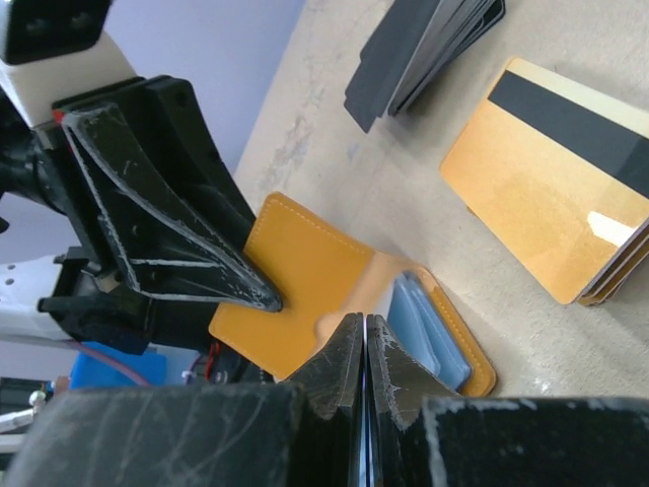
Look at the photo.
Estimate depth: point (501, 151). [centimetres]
Its depth is about 15.4 cm.
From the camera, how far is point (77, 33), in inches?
It's about 8.0 in away.
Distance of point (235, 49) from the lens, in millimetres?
Roughly 628 mm from the viewpoint.
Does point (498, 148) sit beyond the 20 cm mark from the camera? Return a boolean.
False
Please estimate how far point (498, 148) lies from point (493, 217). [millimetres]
About 27 mm.
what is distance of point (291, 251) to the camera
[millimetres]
The depth is 224 mm.
